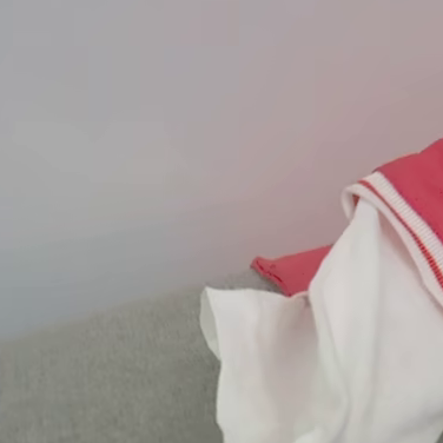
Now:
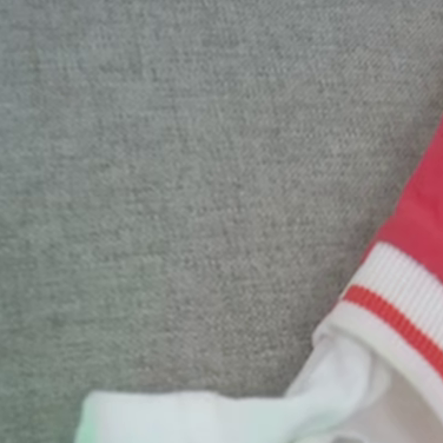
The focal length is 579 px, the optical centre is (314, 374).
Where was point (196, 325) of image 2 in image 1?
out of view
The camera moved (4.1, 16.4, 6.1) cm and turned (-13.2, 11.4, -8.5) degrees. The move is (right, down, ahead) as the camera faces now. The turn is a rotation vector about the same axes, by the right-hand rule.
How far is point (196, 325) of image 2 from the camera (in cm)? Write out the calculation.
Match in image 1: out of view, so can't triangulate
Estimated depth ≈ 9.9 cm
